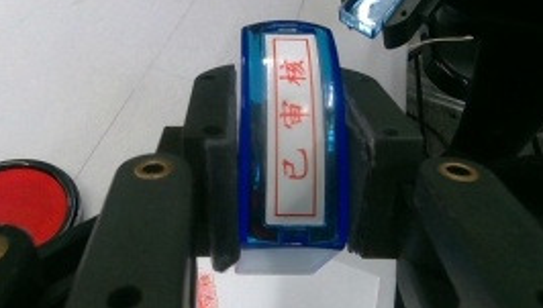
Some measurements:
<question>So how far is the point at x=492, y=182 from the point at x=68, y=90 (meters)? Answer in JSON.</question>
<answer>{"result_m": 0.288}</answer>
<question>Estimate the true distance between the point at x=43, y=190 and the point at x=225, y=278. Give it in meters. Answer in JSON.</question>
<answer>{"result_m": 0.111}</answer>
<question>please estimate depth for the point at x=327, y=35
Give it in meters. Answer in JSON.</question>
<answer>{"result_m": 0.106}</answer>
